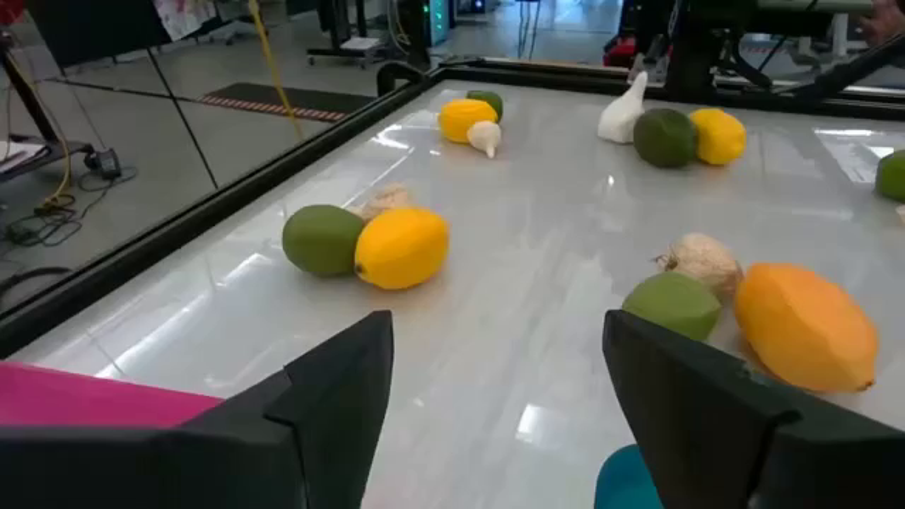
> Drawing a vertical divider line midway between the dark green oval toy fruit at pixel (x=665, y=127) and the yellow fruit at pixel (x=403, y=241), which side of it is the dark green oval toy fruit at pixel (x=665, y=127) on, right or left?
right
> When rendering a z-buffer whose values increase with distance from the camera, which has the smaller value, the dark green oval toy fruit at pixel (x=665, y=127) or the garlic bulb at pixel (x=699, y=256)?
the garlic bulb
> Starting at the yellow fruit at pixel (x=403, y=241) and applying the offset to the garlic bulb twice, on which side of the garlic bulb do you land, right or left?
right
> If you convert top-origin pixel y to y-up coordinates using y' = height - y, which has the larger y', the yellow fruit at pixel (x=403, y=241) or the dark green oval toy fruit at pixel (x=665, y=127)?
the dark green oval toy fruit
> A crop window starts centred on the image; to bring it closer to the garlic bulb, should it slide left or right?
right
> Would the dark green oval toy fruit at pixel (x=665, y=127) lead if the dark green oval toy fruit at pixel (x=665, y=127) and the garlic bulb got reeled in toward the camera together?
no
